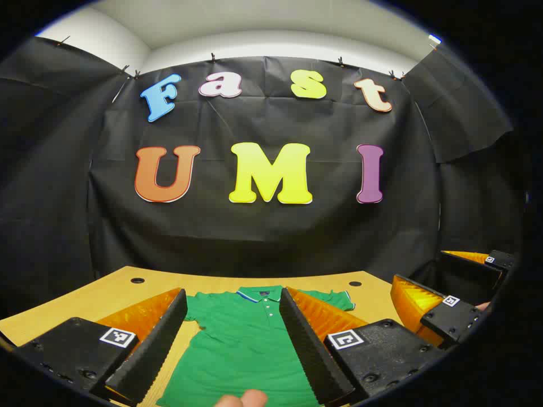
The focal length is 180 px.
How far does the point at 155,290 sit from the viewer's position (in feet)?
1.407

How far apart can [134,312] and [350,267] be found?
2.905ft

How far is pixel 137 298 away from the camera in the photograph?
0.349 metres

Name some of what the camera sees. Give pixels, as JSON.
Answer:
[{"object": "tan wooden table", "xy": [118, 291]}, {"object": "green cotton polo shirt", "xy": [242, 345]}]

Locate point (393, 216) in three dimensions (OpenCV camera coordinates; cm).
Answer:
(60.5, 7.0, 74.5)

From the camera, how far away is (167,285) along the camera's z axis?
1.565ft

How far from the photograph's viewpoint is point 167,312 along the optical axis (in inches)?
2.93

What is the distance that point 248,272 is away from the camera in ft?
2.260

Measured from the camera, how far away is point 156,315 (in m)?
0.068

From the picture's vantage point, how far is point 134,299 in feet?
1.115

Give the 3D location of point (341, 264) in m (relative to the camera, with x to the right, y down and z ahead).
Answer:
(0.336, 0.317, 0.761)

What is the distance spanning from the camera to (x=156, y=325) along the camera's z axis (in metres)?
0.060

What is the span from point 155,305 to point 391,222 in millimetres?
941
